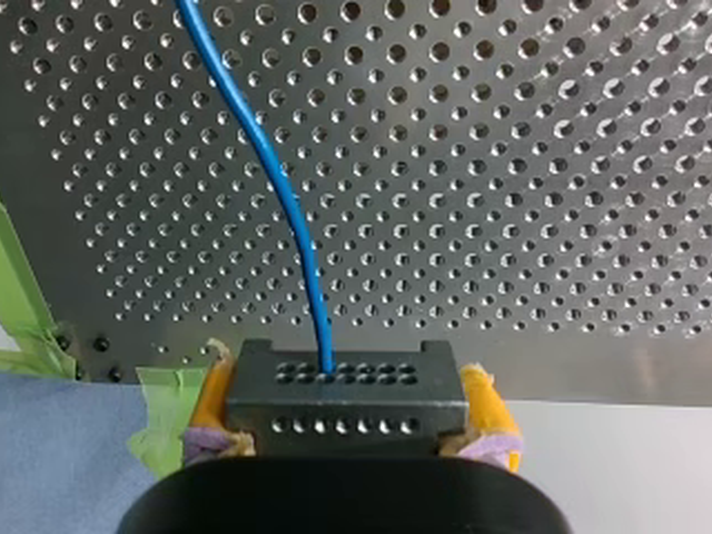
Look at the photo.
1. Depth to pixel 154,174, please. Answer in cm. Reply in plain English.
Along the camera's viewing axis, pixel 154,174 is 37.4 cm out.
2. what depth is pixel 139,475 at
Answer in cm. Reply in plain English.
From the viewpoint of this photo, pixel 139,475 is 59.8 cm away.
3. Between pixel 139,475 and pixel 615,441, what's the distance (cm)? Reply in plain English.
The 3D distance between pixel 139,475 and pixel 615,441 comes to 40.3 cm.
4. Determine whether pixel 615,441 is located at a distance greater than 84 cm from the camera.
No.
